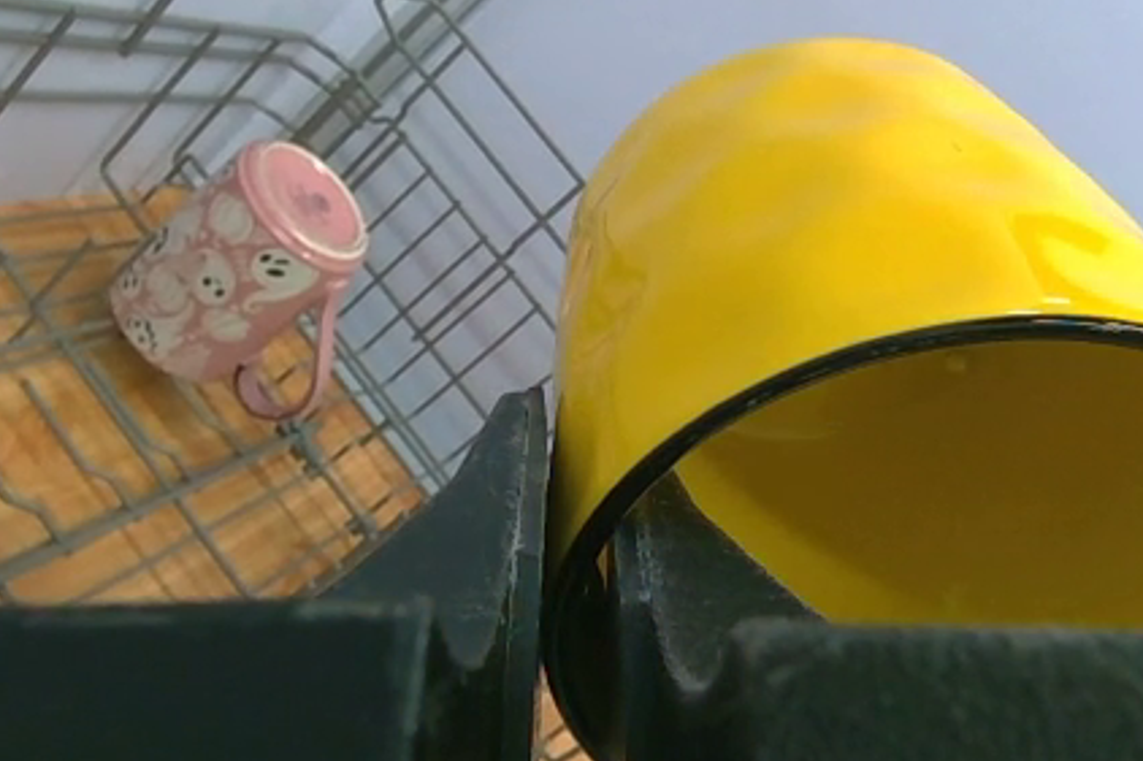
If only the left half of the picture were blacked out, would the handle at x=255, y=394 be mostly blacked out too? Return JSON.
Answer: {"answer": "yes"}
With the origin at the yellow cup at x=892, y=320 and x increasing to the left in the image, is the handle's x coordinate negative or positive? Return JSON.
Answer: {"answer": "positive"}
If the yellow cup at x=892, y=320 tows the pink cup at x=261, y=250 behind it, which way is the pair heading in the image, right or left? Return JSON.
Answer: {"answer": "right"}
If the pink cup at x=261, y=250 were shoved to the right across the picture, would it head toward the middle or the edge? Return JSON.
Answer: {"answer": "the middle"}
